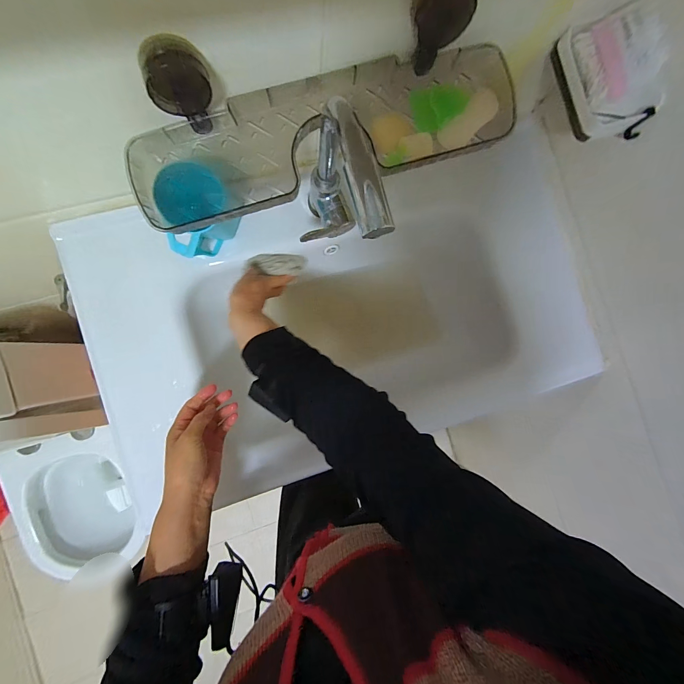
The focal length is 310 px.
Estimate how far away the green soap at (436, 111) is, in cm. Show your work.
Edge pixels: (409, 99), (470, 99)
Actual size ≈ 7.3 cm
Apparent size = 470 - 409 = 61 px
Depth = focal length · actual size / apparent size = 310 · 7.3 / 61 = 37.1 cm
